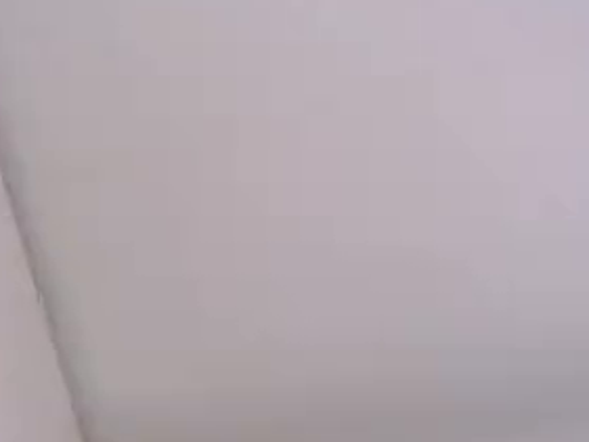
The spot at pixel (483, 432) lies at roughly 94.7 centimetres from the camera.
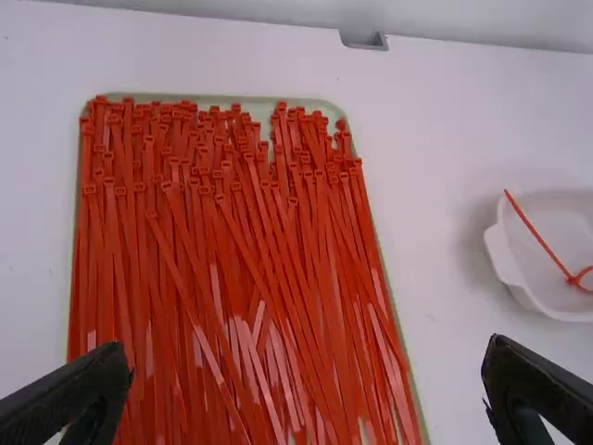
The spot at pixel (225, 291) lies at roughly 29.2 centimetres from the camera.
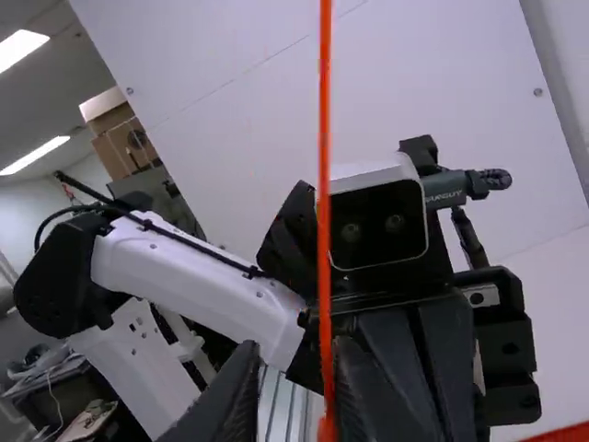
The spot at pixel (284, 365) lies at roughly 27.3 centimetres from the camera.
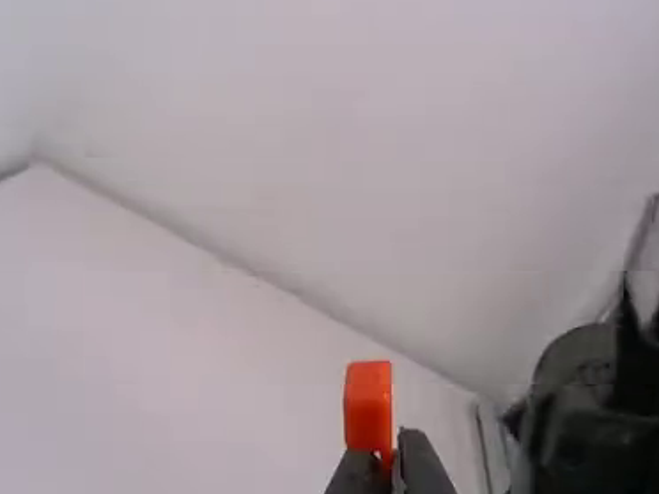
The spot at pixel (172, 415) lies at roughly 67.6 centimetres from the camera.
